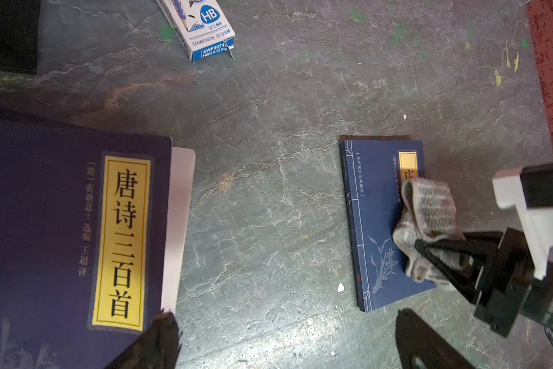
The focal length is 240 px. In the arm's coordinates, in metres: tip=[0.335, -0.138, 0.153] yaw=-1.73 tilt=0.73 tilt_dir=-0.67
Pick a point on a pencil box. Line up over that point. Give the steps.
Pencil box: at (200, 17)
Going straight down, the gripper lands at: (225, 268)
Error right in the picture ≈ -0.034 m
Error up in the picture ≈ 0.218 m
Picture right, in the arm's axes = (cos(yaw), sin(yaw)) = (cos(-1.73), sin(-1.73)) = (-0.159, -0.987)
Picture up, in the arm's axes = (-sin(yaw), cos(yaw)) = (0.987, -0.159)
Move = error right × picture right + error up × picture up = -0.034 × (-0.159, -0.987) + 0.218 × (0.987, -0.159) = (0.221, -0.001) m
Goal = tip + move = (0.335, -0.138) + (0.221, -0.001) = (0.556, -0.139) m
Distance to move = √(0.221² + (-0.001)²) = 0.221 m
Lined up to begin with (within 0.02 m)? 0.221 ≥ 0.02, so no
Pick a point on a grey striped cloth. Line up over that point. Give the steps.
Grey striped cloth: at (428, 212)
Going straight down, the gripper lands at: (225, 268)
Error right in the picture ≈ 0.232 m
Error up in the picture ≈ 0.050 m
Picture right, in the arm's axes = (cos(yaw), sin(yaw)) = (cos(-1.73), sin(-1.73)) = (-0.159, -0.987)
Picture up, in the arm's axes = (-sin(yaw), cos(yaw)) = (0.987, -0.159)
Move = error right × picture right + error up × picture up = 0.232 × (-0.159, -0.987) + 0.050 × (0.987, -0.159) = (0.012, -0.237) m
Goal = tip + move = (0.335, -0.138) + (0.012, -0.237) = (0.347, -0.375) m
Distance to move = √(0.012² + (-0.237)²) = 0.237 m
Lined up to begin with (within 0.02 m)? 0.237 ≥ 0.02, so no
